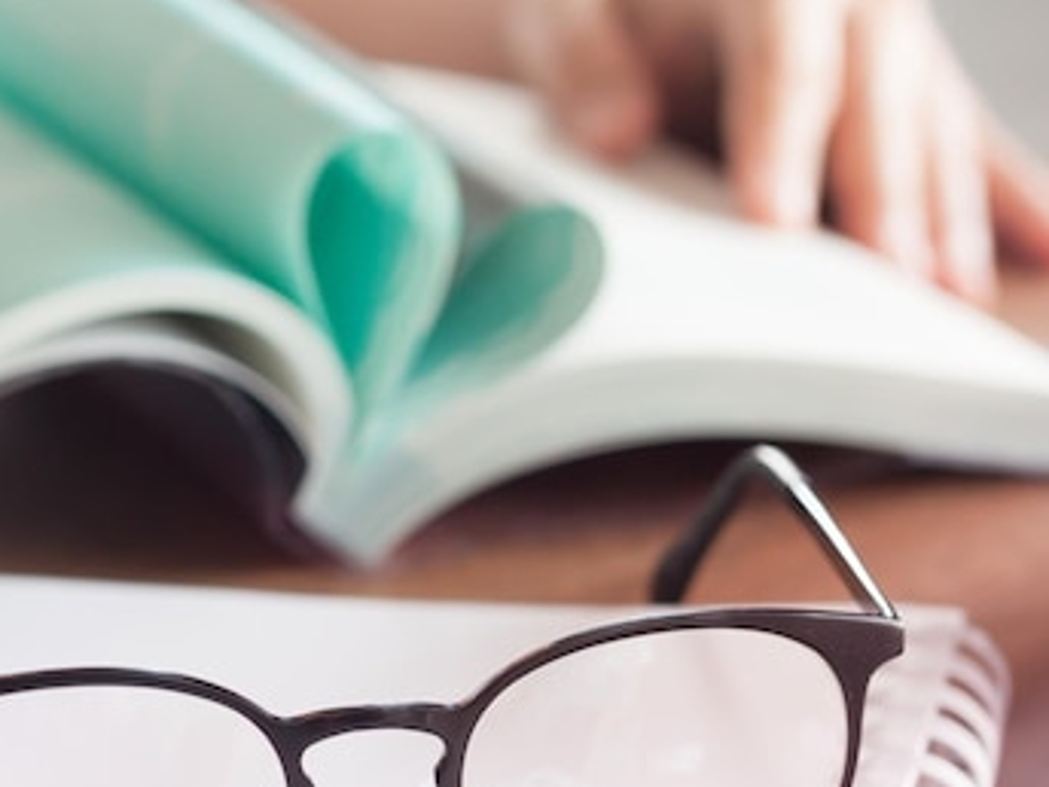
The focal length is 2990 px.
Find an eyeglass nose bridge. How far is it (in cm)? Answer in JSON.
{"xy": [370, 721], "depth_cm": 37.7}
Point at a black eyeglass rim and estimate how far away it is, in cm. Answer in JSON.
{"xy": [306, 730], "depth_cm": 37.5}
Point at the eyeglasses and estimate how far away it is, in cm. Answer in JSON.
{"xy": [224, 785], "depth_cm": 38.6}
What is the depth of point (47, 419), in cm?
54.4
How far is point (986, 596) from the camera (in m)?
0.469
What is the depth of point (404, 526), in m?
0.477
